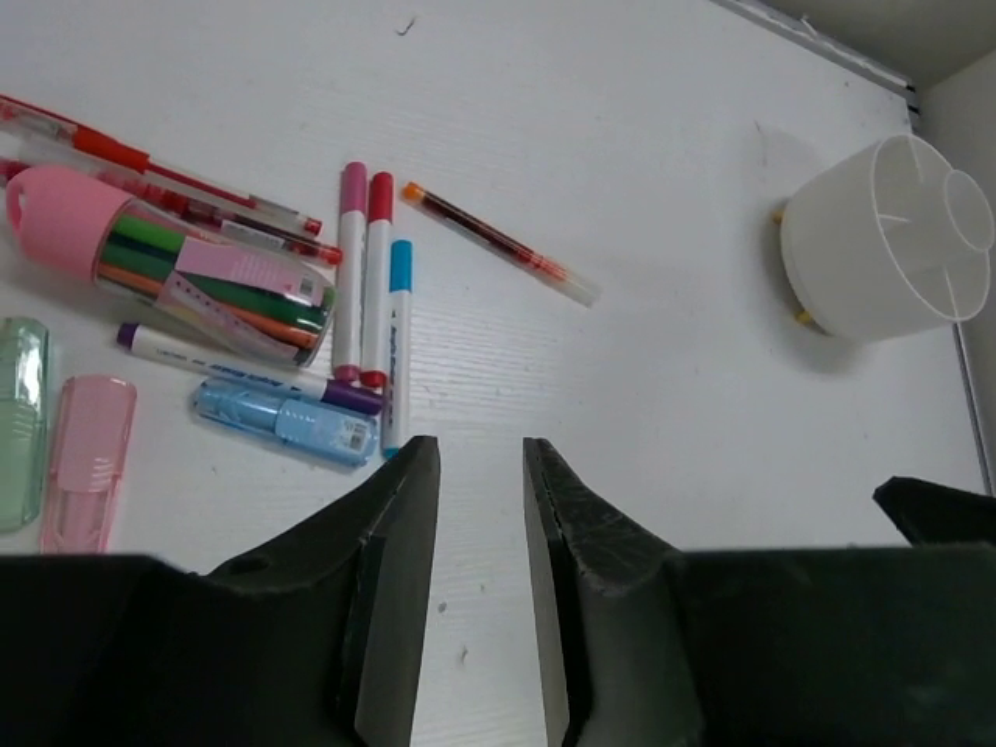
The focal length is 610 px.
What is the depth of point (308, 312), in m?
0.268
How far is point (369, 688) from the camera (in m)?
0.076
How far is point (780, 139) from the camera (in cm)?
54.5
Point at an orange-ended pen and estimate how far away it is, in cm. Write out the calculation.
Position in the image: (579, 288)
Edges: (406, 187), (597, 299)
Size in the image = √((597 - 406)² + (299 - 187)²) = 221 px
Actual size ≈ 13.9 cm
Depth = focal length · actual size / size in the image = 610 · 13.9 / 221 = 38.4 cm
